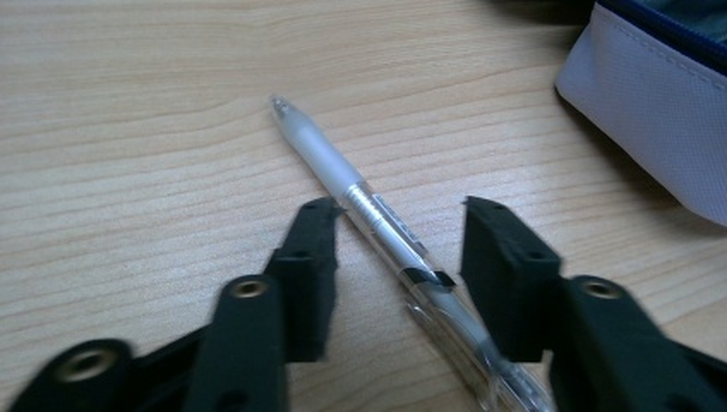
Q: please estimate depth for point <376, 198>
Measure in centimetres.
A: I'd estimate 12.0 cm.
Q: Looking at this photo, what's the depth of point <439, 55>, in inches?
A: Maybe 6.7 in.
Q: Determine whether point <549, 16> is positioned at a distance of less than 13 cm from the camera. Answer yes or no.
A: No.
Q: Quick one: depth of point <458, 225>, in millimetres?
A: Somewhere near 126 mm.
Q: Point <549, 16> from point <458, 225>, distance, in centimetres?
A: Best guess: 14.0 cm.
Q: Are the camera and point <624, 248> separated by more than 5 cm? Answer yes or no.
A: Yes.
